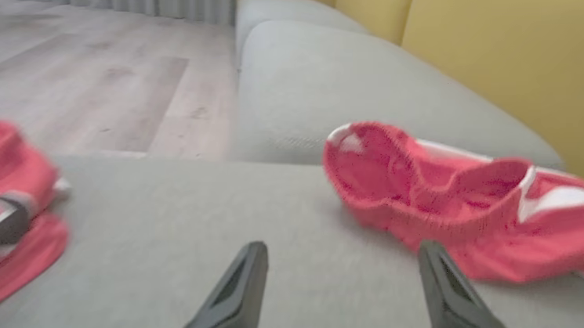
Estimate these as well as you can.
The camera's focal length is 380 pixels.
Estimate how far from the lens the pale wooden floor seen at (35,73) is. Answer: roughly 67.3 in
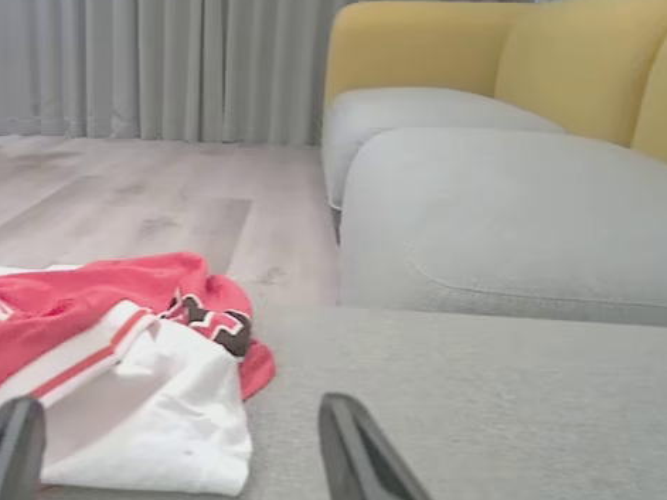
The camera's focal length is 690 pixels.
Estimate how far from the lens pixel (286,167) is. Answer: roughly 123.7 in
